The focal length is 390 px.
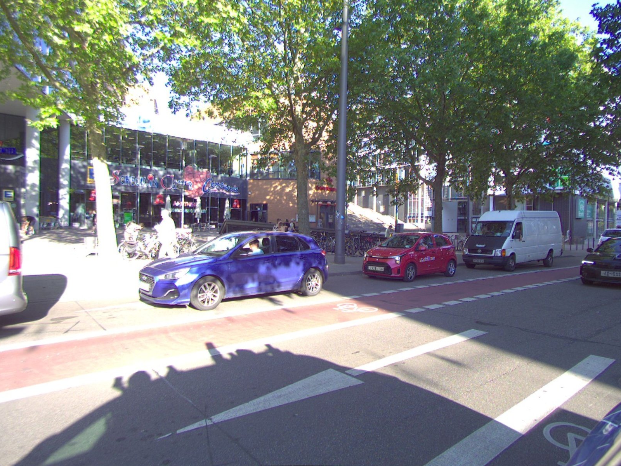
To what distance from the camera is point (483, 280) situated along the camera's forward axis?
39.0ft

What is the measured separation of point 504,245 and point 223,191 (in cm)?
3459

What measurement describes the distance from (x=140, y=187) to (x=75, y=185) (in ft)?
18.9

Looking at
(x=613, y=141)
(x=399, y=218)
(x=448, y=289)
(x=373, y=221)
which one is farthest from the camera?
(x=399, y=218)

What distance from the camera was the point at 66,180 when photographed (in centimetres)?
3378

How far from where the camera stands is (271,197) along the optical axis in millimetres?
45217

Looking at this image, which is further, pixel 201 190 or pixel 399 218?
pixel 399 218

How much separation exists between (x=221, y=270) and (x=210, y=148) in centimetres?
4394

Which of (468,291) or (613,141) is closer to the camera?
(468,291)

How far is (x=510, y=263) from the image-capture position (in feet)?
50.9

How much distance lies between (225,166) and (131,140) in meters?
11.2

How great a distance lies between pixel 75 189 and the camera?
35172 millimetres

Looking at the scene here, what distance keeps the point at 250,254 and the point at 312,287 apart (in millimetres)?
1859

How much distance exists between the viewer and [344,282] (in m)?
11.0

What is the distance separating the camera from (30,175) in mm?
26520

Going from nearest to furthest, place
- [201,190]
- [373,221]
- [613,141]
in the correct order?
[613,141] → [201,190] → [373,221]

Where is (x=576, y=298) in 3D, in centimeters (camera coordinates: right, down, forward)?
(602, 143, 884)

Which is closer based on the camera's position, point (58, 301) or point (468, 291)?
point (58, 301)

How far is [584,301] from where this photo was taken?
8.55 m

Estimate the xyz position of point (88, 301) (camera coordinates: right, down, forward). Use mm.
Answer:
(-4425, 1305, 7612)

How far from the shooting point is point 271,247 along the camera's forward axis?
323 inches

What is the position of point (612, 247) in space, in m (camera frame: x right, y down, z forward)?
(9.23, 0.42, 11.95)

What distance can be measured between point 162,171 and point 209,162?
499 cm
